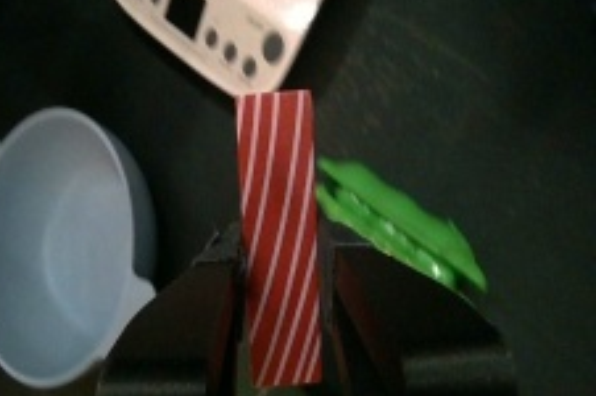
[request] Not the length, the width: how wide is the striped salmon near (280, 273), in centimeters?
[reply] 2.3 centimeters
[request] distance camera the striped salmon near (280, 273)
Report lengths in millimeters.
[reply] 131 millimeters
